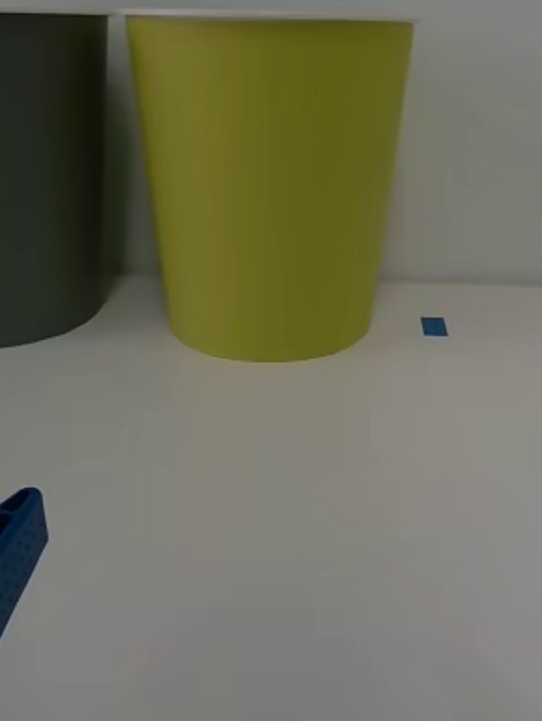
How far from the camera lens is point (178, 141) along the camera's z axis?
455 millimetres

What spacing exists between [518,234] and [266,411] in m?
0.335

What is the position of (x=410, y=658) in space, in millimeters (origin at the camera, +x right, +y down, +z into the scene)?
(53, 113, 286)

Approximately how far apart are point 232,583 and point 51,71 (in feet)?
1.100

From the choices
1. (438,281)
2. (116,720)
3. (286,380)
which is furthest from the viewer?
(438,281)

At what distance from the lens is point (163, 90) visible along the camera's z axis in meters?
0.444

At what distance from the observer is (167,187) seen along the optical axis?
485mm

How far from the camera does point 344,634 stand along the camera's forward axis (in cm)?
29.7

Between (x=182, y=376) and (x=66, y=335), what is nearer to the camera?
(x=182, y=376)

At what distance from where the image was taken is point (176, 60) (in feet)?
1.391

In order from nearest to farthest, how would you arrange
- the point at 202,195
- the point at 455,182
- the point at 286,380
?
the point at 202,195 → the point at 286,380 → the point at 455,182

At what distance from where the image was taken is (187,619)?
0.306 m

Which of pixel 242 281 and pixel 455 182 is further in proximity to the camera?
pixel 455 182

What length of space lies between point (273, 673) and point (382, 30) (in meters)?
0.346

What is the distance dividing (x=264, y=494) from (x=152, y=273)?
35.7cm

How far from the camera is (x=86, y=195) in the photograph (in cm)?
53.8

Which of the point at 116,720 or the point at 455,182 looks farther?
the point at 455,182

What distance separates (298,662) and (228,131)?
294 millimetres

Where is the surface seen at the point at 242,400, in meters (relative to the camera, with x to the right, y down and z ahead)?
(-0.018, 0.024, 0.468)

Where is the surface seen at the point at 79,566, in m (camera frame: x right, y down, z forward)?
(-0.083, 0.089, 0.333)

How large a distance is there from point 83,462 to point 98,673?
0.467 ft

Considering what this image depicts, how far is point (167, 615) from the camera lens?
12.12 inches

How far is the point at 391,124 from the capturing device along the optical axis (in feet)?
1.545
